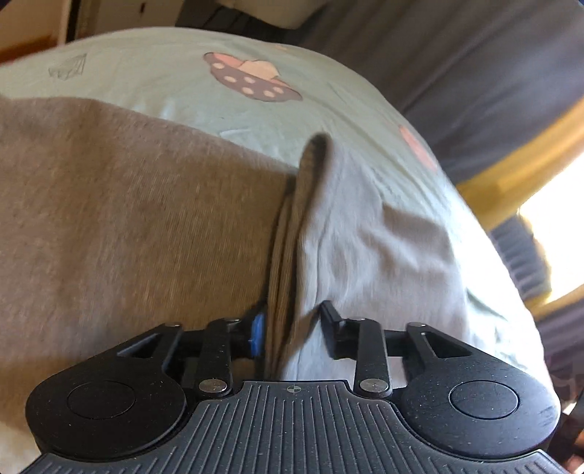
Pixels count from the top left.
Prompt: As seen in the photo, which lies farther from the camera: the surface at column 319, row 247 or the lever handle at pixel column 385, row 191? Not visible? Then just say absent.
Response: absent

Prompt: Report the point-to-point distance between the surface at column 104, row 342 and the surface at column 250, row 291. A rough figure will do. Spell it out.
Response: eight centimetres

Prompt: Please determine whether the surface at column 77, row 257 is closer to the camera than the bedsheet at pixel column 255, row 120. Not visible? Then just say absent.
Response: yes

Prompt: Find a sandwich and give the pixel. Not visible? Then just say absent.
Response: absent

